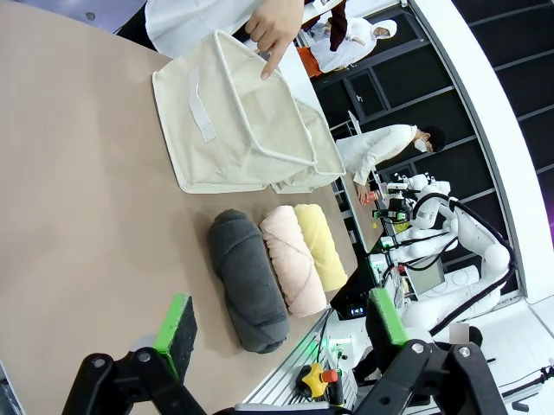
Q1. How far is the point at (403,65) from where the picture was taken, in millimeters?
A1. 4212

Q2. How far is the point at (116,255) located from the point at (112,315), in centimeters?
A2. 6.6

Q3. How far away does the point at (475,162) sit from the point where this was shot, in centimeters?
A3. 391.2

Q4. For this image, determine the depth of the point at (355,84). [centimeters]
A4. 461.5

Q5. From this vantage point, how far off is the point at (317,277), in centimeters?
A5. 59.1

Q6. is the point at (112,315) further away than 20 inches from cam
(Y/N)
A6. N

